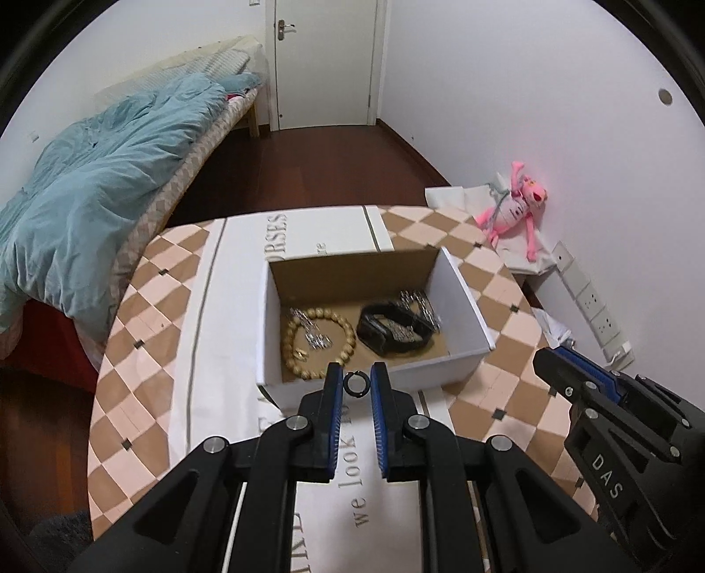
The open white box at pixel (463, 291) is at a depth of 22.9 centimetres.
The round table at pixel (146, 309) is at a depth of 27.4 centimetres.
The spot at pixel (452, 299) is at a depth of 25.1 centimetres.
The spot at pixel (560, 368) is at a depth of 11.4 centimetres.
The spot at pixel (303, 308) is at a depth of 28.8 centimetres.
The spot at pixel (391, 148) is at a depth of 173.3 centimetres.
